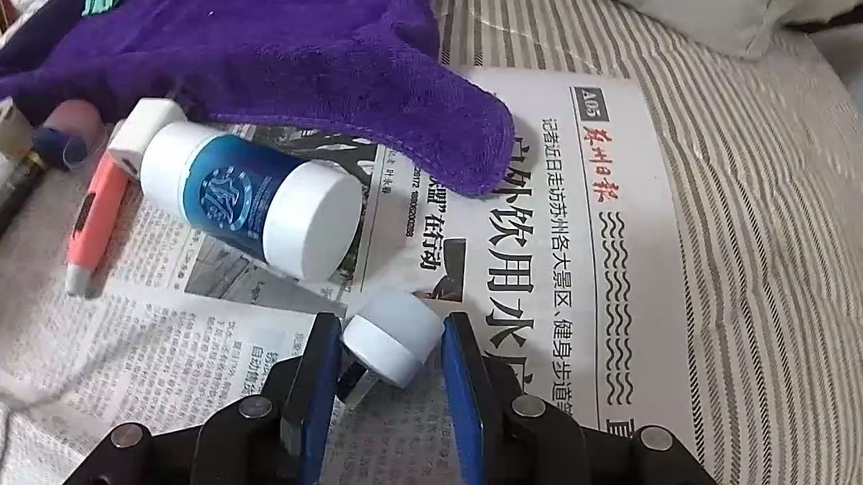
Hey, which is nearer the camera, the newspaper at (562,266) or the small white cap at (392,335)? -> the small white cap
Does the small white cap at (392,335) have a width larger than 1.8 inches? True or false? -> false
